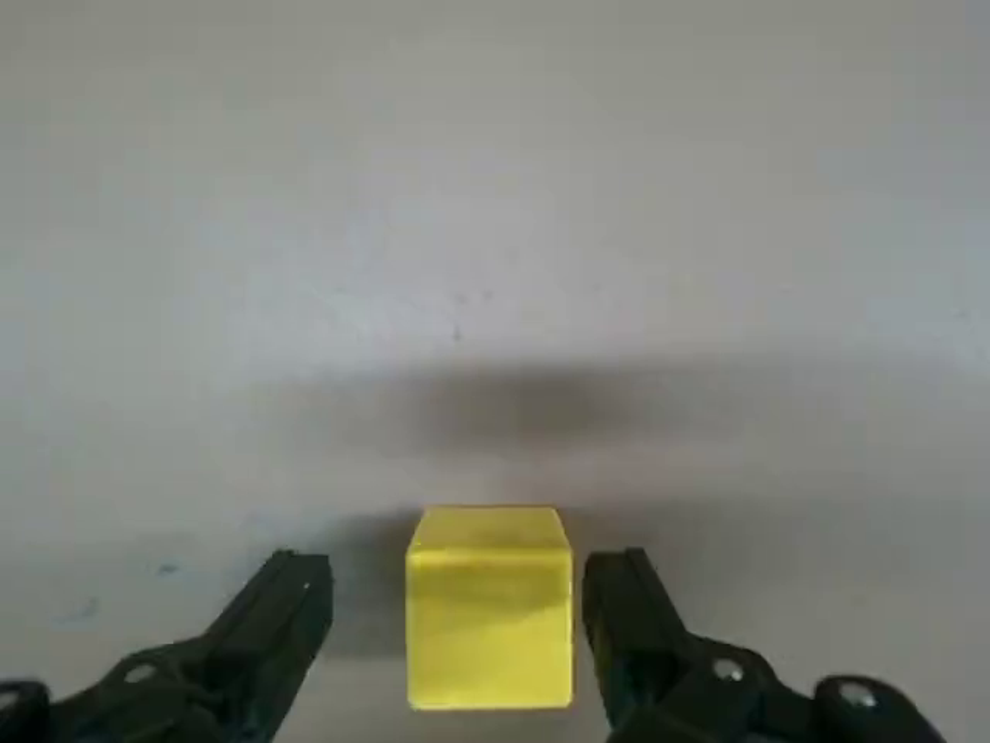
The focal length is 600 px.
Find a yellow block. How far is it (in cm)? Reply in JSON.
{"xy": [491, 609], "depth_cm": 17.6}
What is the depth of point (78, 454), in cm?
21.9
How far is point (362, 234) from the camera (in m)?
0.215
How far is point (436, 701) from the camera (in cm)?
17.6
